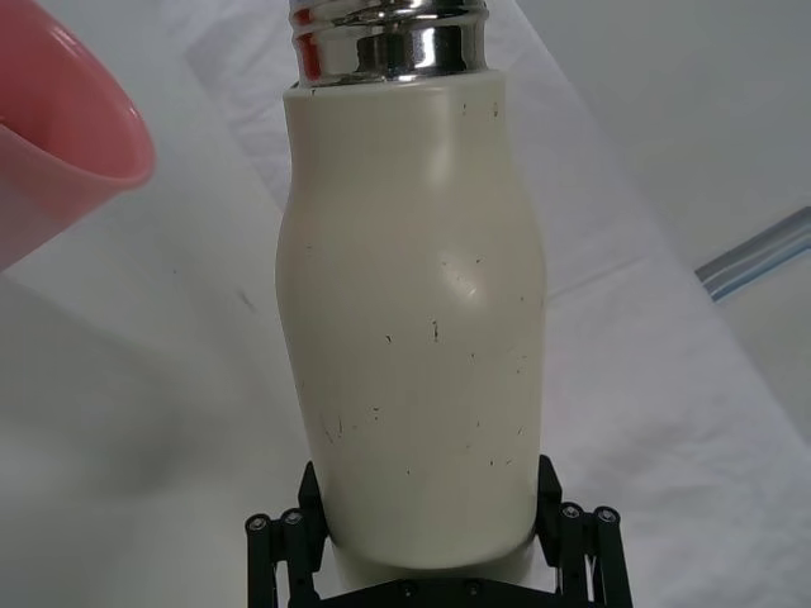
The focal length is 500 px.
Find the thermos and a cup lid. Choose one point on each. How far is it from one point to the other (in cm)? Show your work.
Thermos: pixel (411, 304), depth ≈ 10.4 cm
Cup lid: pixel (56, 141), depth ≈ 15.1 cm
Gap in the image plane ≈ 12.0 cm
Depth gap = 15.1 − 10.4 = 4.7 cm
Total distance = √(gap in the image plane² + depth gap²) = √(12.0² + 4.7²) = 12.9 cm
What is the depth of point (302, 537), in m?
0.145
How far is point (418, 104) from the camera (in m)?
0.093
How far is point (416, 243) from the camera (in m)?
0.101
